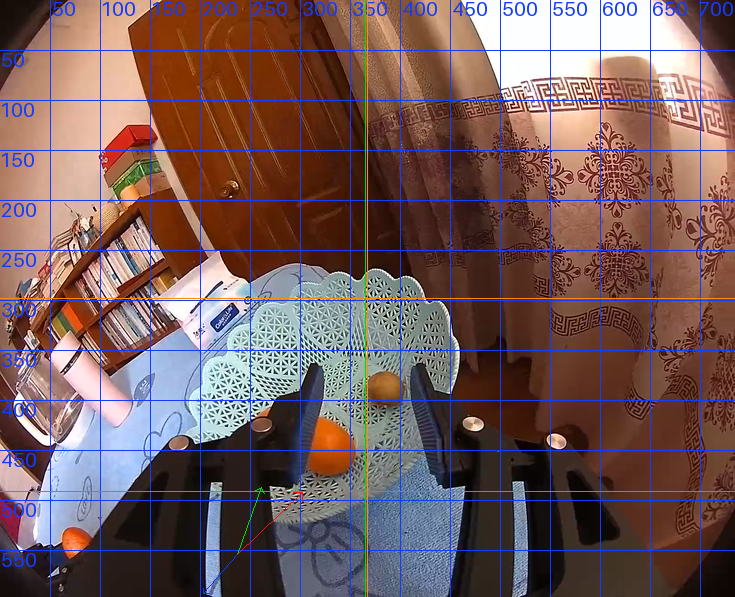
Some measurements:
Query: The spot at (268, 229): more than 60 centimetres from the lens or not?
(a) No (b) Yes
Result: b
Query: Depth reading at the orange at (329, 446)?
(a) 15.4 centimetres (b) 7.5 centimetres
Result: a
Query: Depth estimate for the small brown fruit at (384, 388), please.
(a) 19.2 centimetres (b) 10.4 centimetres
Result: a
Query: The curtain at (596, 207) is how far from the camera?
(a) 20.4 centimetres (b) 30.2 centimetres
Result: b
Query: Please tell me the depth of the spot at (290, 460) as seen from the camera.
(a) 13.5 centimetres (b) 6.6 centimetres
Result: b
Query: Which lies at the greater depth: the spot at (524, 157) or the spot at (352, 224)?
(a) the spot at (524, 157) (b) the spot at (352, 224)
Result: b
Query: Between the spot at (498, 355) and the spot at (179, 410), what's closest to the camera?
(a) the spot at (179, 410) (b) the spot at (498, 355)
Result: a
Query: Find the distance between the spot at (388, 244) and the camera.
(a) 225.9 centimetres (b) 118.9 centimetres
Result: b
